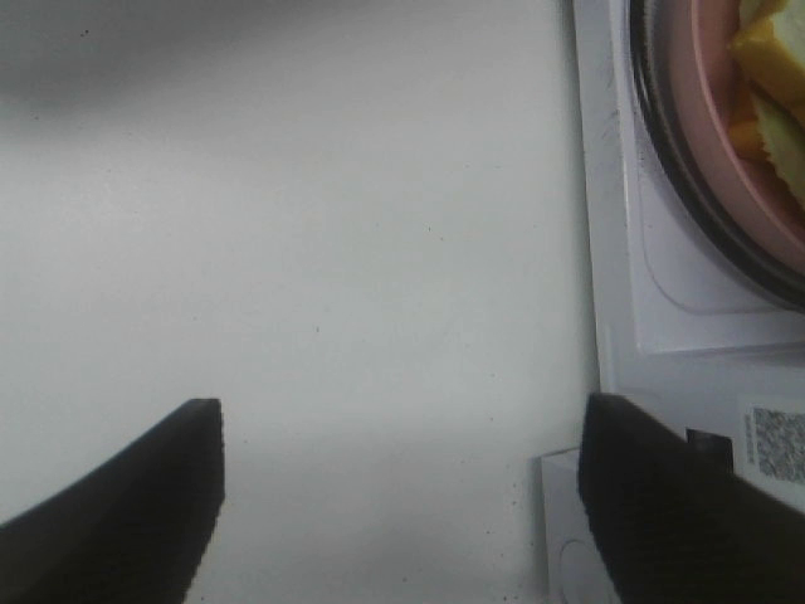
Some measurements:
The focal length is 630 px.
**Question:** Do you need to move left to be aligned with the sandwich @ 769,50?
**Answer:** No.

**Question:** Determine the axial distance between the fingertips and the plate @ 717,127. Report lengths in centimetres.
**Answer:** Approx. 15.7 centimetres.

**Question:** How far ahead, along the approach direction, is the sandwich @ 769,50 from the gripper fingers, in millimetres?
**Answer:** Approx. 161 millimetres.

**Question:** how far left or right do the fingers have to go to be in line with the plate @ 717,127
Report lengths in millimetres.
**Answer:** 130 millimetres to the right.

